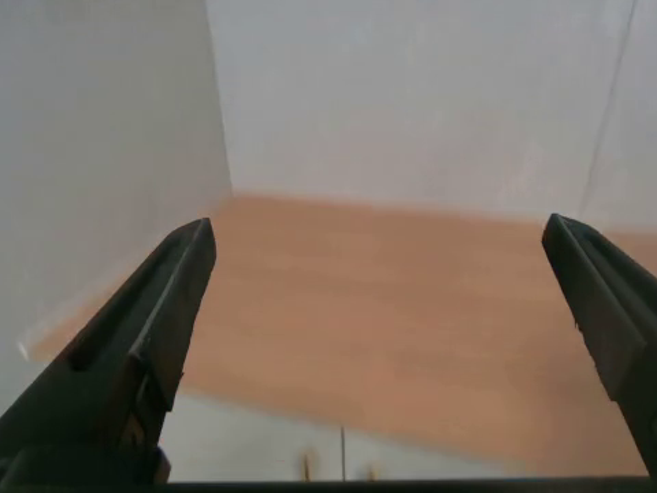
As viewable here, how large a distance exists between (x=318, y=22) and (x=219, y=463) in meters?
0.786

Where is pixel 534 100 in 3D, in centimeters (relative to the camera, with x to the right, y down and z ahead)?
(38.8, -27.4, 81.8)

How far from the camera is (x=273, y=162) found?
3.456ft

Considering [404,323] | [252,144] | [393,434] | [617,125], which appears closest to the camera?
[393,434]

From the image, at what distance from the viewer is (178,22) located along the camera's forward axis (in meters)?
0.847

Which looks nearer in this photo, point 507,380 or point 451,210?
point 507,380

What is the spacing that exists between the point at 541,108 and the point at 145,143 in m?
0.736

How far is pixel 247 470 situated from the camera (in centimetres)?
61.6

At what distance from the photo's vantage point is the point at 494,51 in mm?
796

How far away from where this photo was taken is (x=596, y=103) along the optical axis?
790 millimetres

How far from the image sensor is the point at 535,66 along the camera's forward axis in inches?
31.08

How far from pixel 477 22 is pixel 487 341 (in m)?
0.564

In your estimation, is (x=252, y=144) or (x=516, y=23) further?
(x=252, y=144)

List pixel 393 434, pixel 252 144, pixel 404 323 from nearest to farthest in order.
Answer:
pixel 393 434
pixel 404 323
pixel 252 144

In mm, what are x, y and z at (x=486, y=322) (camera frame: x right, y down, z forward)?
(226, 108, 624)

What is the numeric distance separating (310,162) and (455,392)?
65.5cm

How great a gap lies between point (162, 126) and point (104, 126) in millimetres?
138

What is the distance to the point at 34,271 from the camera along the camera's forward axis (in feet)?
2.144

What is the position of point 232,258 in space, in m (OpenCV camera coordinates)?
(-0.168, 0.020, 0.795)

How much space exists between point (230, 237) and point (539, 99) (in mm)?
639

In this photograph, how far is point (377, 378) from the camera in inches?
21.20

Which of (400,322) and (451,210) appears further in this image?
(451,210)

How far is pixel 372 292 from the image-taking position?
695 mm
